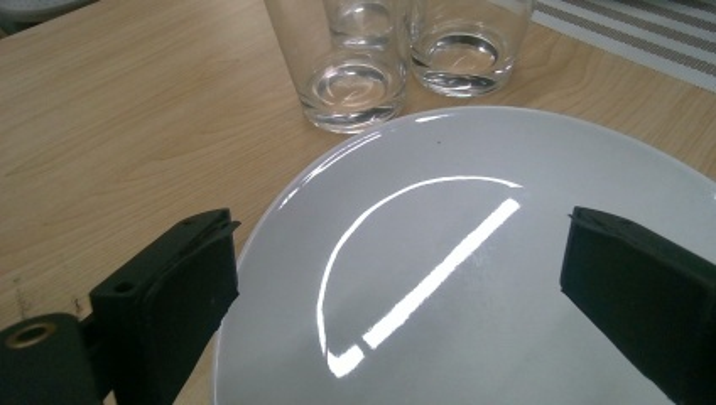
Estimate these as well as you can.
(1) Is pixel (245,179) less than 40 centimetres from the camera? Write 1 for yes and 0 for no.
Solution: 1
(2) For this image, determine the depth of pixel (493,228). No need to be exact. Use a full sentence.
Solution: The range from the camera to pixel (493,228) is 16 centimetres.
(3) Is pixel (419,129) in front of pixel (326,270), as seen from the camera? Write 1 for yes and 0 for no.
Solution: 0
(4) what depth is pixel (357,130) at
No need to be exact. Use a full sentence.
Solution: Pixel (357,130) appears at a camera distance of 21 centimetres.
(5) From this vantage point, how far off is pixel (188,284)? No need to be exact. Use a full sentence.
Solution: From the lens, pixel (188,284) is about 7 centimetres away.
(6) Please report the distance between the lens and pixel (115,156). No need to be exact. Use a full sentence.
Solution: The z-distance from the camera to pixel (115,156) is 22 centimetres.
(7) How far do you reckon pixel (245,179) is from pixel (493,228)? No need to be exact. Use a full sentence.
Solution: Pixel (493,228) lies at a distance from pixel (245,179) of about 13 centimetres.
